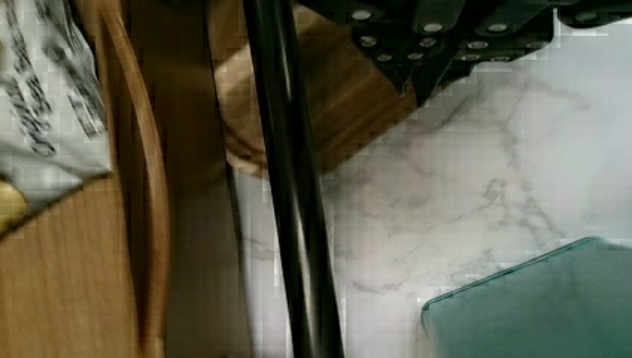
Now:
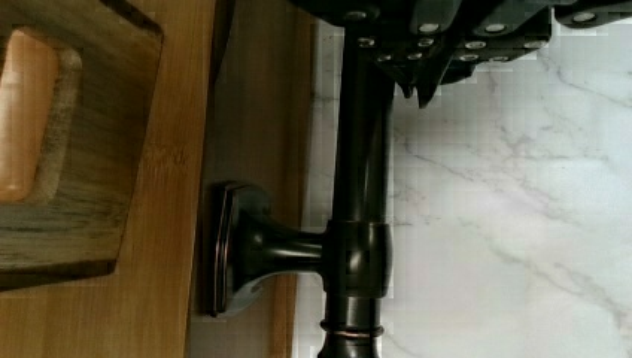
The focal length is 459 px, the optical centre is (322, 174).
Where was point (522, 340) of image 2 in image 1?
out of view
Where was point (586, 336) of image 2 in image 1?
out of view
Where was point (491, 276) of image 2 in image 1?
out of view
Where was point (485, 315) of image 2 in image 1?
out of view
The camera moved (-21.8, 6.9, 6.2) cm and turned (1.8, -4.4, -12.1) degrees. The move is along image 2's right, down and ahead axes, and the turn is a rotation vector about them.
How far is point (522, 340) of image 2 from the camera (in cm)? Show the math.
Same point in image 1: out of view, so can't triangulate
Estimated depth ≈ 23.0 cm
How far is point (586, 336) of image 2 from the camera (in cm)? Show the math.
Same point in image 1: out of view, so can't triangulate
Estimated depth ≈ 22.4 cm
